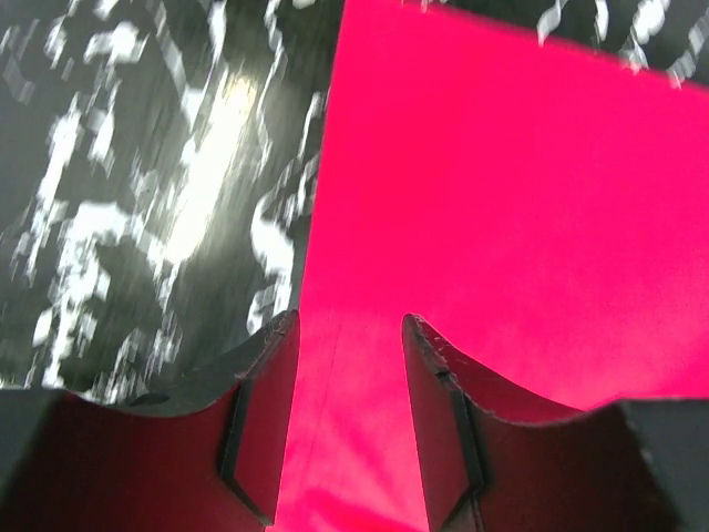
> The spot at pixel (x=44, y=157) or the spot at pixel (x=289, y=470), which one's closer?
Going with the spot at pixel (x=44, y=157).
> Please estimate how far the spot at pixel (x=44, y=157) lies from the spot at pixel (x=604, y=218). (in inches) No need to be exact.
Just about 10 inches.
> Quick one: depth of the spot at pixel (x=293, y=308) (inches)? No need to be exact.
The spot at pixel (x=293, y=308) sits about 9 inches away.
> the spot at pixel (x=377, y=92) or the spot at pixel (x=625, y=367) nearer to camera
The spot at pixel (x=377, y=92) is closer to the camera.
> I want to know how far the spot at pixel (x=293, y=308) is from the spot at pixel (x=379, y=93). (in inches) No need to be exact.
My estimate is 4 inches.
